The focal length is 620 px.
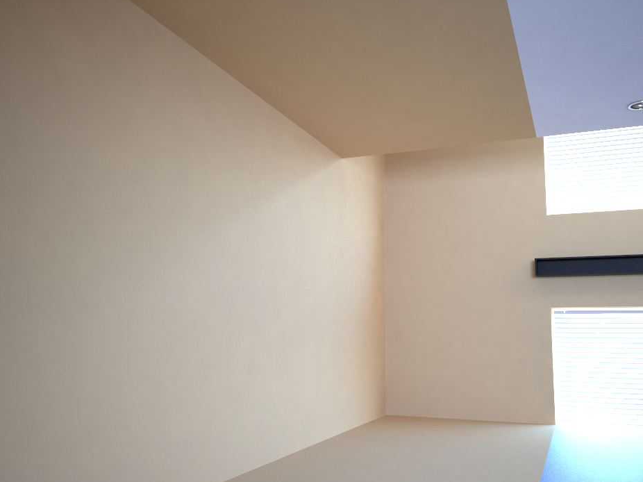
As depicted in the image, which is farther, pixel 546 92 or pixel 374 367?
pixel 374 367

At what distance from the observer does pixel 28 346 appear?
2892mm

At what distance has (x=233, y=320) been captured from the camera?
4.63 m

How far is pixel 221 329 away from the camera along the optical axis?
4.47 metres

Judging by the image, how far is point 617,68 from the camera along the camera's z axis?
4.60 metres

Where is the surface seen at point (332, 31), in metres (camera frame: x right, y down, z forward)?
(0.07, -1.38, 4.07)

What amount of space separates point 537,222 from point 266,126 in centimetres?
403

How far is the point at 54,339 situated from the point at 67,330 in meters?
0.09

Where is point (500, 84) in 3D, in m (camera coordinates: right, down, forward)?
(1.42, -1.24, 4.91)

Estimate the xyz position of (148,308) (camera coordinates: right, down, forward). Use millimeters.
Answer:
(-1048, 410, 3716)

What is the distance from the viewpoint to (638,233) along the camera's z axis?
723 centimetres

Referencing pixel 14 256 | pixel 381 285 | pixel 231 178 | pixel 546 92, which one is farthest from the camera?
pixel 381 285

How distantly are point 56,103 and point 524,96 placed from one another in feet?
12.0

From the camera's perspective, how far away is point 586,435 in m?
6.49

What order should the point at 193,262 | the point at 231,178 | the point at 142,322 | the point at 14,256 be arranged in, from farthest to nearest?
1. the point at 231,178
2. the point at 193,262
3. the point at 142,322
4. the point at 14,256

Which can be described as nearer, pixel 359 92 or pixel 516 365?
pixel 359 92

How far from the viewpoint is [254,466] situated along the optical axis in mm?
4802

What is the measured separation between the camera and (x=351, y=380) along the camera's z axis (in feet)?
22.7

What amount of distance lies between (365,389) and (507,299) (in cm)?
211

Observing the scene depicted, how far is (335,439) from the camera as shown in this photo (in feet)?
20.1

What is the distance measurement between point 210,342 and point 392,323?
4.29 meters

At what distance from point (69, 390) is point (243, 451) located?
6.21 feet
